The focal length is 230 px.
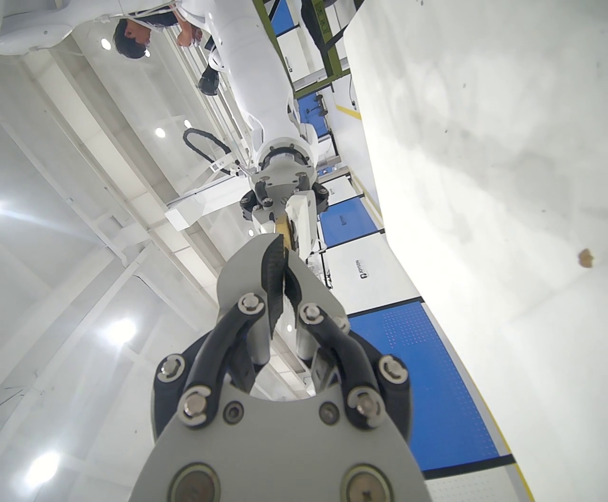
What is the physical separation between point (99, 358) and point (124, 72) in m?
4.34

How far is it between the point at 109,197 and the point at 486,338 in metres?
4.15

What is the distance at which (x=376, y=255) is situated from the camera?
328.3cm

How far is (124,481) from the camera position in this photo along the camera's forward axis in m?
2.38

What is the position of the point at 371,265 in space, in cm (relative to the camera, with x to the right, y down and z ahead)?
(117.2, 15.9, 318.2)

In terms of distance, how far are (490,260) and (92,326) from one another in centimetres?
348.9

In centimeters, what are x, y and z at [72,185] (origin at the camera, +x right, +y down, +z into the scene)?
(-277.2, -88.4, 276.0)

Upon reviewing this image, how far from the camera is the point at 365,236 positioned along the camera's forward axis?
3.69 metres

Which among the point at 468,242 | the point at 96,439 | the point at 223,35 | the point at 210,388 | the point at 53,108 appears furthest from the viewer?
the point at 53,108

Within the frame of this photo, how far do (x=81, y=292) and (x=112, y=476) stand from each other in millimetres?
2145

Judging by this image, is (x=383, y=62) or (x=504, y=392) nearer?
(x=504, y=392)

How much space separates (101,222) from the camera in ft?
9.89

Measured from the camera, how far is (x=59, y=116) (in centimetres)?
272.5

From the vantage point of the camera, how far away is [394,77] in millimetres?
319

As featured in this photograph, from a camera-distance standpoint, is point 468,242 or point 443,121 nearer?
point 443,121

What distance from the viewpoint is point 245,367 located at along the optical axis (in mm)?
86

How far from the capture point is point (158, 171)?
160.28 inches

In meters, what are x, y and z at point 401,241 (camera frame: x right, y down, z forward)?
(0.296, -0.032, 0.585)

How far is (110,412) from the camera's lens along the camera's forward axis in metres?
2.48

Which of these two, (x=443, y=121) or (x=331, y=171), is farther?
(x=331, y=171)

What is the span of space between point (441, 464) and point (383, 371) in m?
2.25

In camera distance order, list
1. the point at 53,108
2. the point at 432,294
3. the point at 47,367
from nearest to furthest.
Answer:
the point at 432,294
the point at 47,367
the point at 53,108

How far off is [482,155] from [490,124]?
0.101 feet
